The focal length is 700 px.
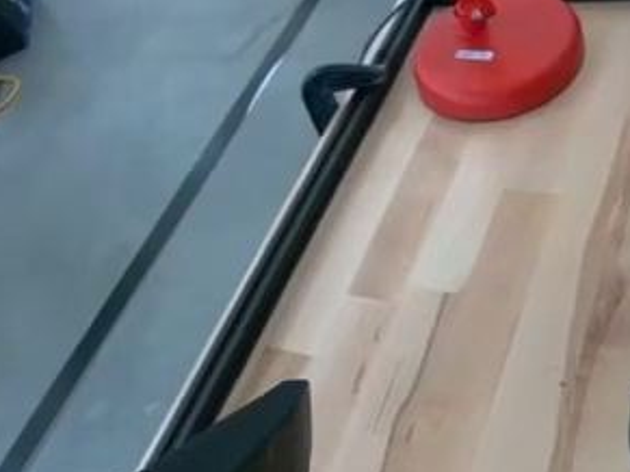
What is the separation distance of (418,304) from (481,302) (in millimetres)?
45

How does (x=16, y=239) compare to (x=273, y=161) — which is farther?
(x=16, y=239)

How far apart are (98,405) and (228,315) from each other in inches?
51.28

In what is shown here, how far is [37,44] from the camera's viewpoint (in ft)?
9.958

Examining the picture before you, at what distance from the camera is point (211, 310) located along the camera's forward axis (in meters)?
1.750

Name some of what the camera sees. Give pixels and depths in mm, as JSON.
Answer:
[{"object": "lamp", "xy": [494, 53], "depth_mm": 583}]

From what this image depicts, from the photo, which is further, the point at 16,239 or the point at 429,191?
the point at 16,239

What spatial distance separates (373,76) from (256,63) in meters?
1.808

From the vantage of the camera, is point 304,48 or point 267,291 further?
point 304,48

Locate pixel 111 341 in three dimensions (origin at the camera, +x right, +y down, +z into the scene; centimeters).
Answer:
(-50.4, 26.7, 182.6)

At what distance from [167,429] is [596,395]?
282 millimetres

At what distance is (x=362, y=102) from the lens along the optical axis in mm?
628

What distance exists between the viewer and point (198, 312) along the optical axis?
69.57 inches

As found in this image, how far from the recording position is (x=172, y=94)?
2447 mm

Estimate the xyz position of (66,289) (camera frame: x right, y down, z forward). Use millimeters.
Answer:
(-676, 150, 2027)

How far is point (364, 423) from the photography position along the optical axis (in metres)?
0.444

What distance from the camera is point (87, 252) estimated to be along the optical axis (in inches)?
82.52

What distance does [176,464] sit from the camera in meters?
0.078
